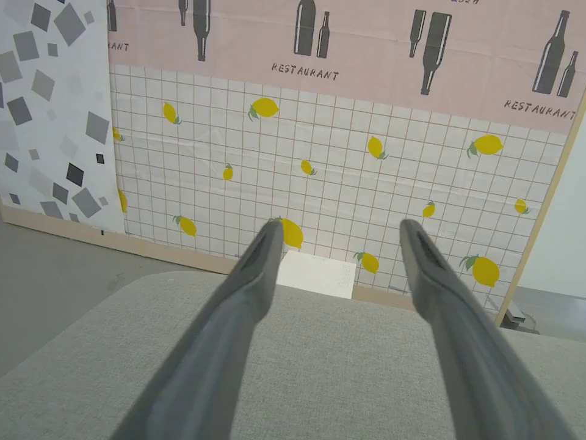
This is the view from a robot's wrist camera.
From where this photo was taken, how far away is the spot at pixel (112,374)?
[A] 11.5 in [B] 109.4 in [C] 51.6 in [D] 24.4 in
[A]
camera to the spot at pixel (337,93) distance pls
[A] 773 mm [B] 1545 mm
[A]
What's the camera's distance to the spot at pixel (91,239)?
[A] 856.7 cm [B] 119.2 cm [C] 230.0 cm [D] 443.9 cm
[B]
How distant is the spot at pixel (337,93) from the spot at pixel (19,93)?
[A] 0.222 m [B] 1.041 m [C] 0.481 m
[B]
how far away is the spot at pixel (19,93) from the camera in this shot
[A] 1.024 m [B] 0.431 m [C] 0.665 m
[A]
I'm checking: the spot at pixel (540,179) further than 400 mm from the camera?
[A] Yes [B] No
[A]
